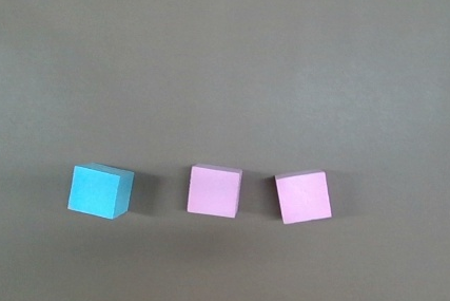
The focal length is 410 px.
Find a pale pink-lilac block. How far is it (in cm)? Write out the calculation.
Location: (214, 185)
Edges: (190, 187), (238, 193)
Apparent span = sqrt((238 - 190)^2 + (193 - 187)^2) = 48 px
Actual span: about 6.2 cm
Distance from the camera = focal length * actual span / apparent span = 410 * 6.2 / 48 = 53.0 cm
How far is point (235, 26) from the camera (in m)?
0.56
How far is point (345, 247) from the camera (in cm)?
58.7
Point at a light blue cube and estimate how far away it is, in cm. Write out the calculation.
Location: (99, 186)
Edges: (71, 184), (129, 196)
Apparent span = sqrt((129 - 71)^2 + (196 - 184)^2) = 59 px
Actual span: about 7.5 cm
Distance from the camera = focal length * actual span / apparent span = 410 * 7.5 / 59 = 52.1 cm
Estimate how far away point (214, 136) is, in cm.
57.6
